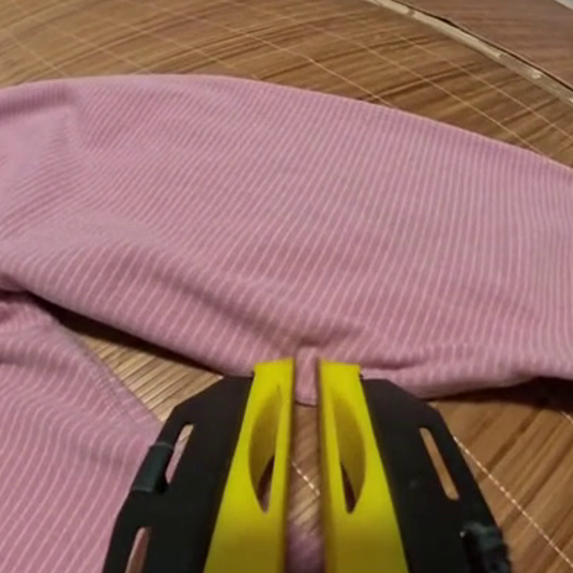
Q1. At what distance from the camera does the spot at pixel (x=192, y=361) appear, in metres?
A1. About 0.194 metres

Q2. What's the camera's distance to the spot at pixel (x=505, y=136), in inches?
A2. About 13.1 inches

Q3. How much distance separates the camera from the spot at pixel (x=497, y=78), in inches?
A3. About 16.2 inches

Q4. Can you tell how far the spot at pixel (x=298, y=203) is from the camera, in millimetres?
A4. About 251 millimetres

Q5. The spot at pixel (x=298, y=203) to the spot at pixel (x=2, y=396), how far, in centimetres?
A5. About 19.4 centimetres

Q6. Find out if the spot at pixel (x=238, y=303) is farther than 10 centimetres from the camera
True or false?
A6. True

